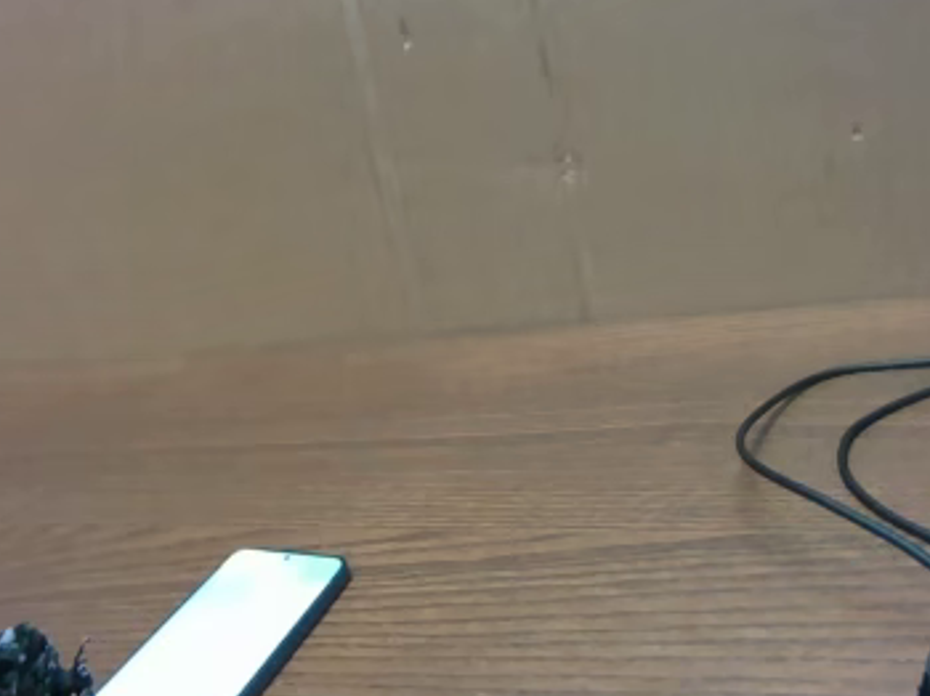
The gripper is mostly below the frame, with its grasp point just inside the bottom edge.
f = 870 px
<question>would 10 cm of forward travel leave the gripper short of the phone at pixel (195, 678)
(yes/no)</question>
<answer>Yes.</answer>
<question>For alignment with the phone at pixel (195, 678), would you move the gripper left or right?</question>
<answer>Confirmed: left.</answer>
